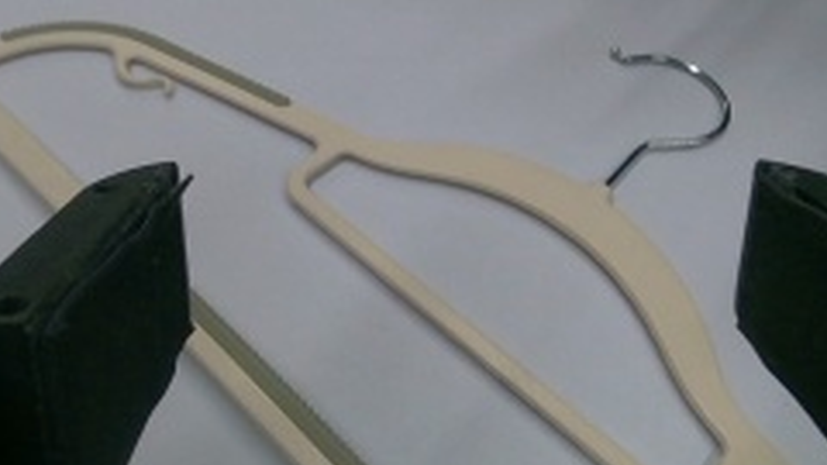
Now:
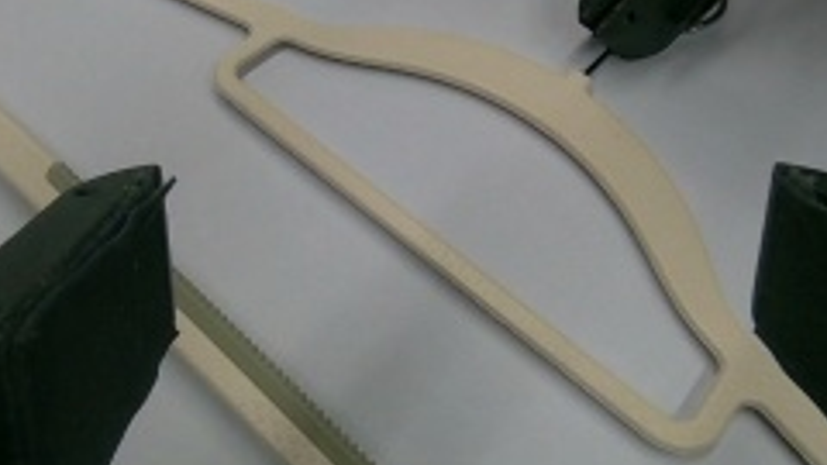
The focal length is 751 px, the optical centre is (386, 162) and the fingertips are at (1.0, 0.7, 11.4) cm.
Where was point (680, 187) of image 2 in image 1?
[689, 287]
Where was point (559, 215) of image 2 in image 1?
[582, 311]
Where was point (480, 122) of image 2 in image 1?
[514, 227]
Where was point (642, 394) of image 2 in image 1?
out of view
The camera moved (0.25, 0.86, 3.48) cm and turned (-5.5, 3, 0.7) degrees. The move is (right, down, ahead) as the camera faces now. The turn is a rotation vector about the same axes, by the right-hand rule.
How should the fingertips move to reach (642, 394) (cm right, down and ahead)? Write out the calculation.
Match in image 1: out of view, so can't triangulate
Depth by eye ≈ 16.4 cm
Right of the camera = (x − centre x) × depth / focal length = (642 − 386) × 16.4 / 751 = 5.6 cm
Down from the camera = (y − centre y) × depth / focal length = (394 − 162) × 16.4 / 751 = 5.1 cm
From the fingertips = (right, down, depth) − fingertips = (5.6, 5.1, 16.4) − (1.0, 0.7, 11.4) = (4.6, 4.4, 5.0) cm
Between the fingers? no
